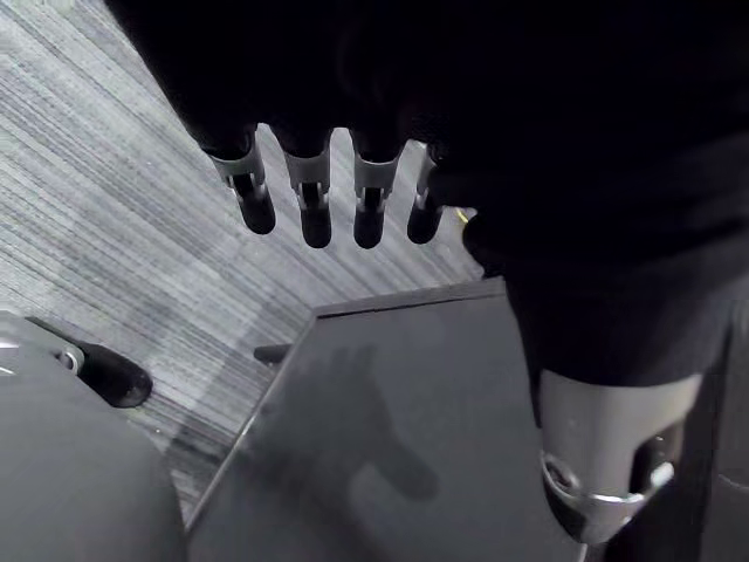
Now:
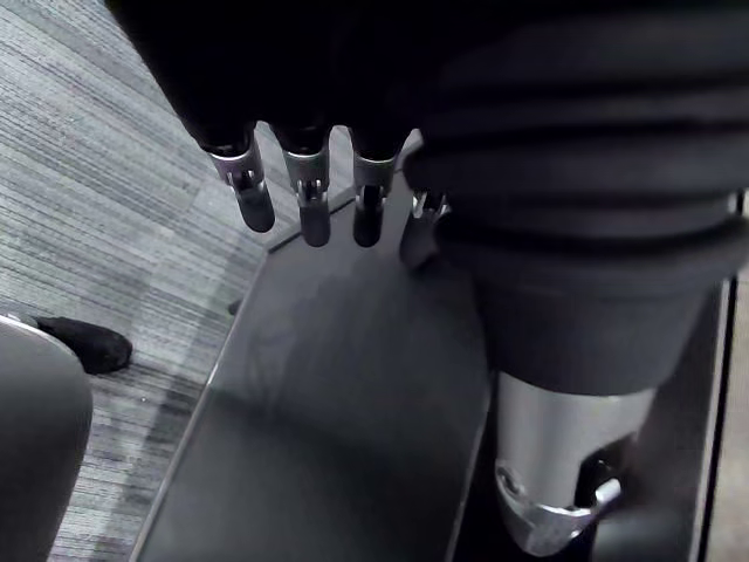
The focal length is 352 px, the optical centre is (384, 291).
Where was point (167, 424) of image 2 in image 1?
[175, 459]
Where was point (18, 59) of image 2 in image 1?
[112, 103]
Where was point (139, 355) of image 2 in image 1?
[163, 386]
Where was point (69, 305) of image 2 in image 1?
[110, 329]
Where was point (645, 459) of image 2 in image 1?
on the gripper
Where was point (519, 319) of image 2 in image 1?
on the gripper
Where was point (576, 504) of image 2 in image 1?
on the gripper
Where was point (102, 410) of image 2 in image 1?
hidden
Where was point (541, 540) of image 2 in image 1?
on the gripper
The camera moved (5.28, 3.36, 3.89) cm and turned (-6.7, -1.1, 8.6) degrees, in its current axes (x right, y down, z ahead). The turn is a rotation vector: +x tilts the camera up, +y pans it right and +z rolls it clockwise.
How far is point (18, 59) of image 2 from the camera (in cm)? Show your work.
Match in image 1: (112, 103)
Lens distortion: too large to triangulate
Depth by eye: about 44.9 cm
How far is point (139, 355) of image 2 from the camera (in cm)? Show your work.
Match in image 1: (163, 386)
Lens distortion: small
Corrected for the turn = (163, 386) rotated by (6.7, 1.1, -8.6) degrees = (191, 372)
Disparity in x = 191 - 139 = 52 px
Pixels from centre = 191 - 384 = -193 px
Depth = (focal length * move right - pixels from centre * move ahead) / disparity = (352 * 5.28 - (-193) * 3.89) / 52 = (1858.56 - (-750.77)) / 52 = 2609.33 / 52 = 50.2 cm
